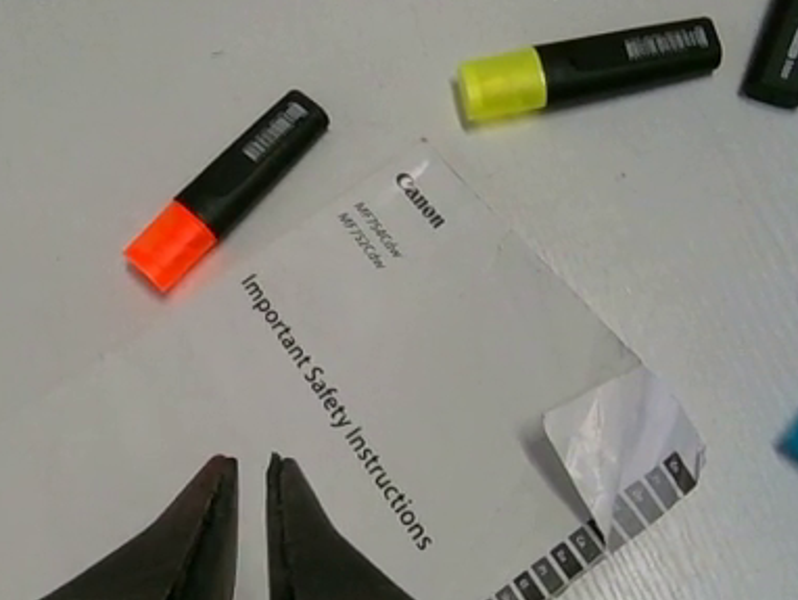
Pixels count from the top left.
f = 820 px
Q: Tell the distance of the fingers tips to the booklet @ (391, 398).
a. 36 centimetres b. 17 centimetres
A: b.
